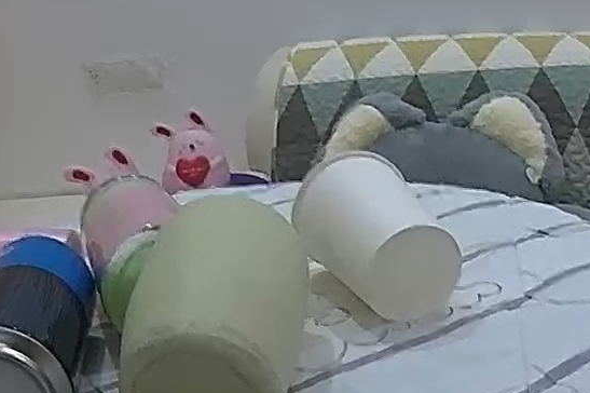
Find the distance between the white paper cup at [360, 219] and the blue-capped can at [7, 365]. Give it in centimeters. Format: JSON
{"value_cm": 18.0}
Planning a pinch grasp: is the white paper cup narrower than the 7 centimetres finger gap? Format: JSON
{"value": true}
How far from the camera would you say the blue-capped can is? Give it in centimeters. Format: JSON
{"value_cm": 23.1}
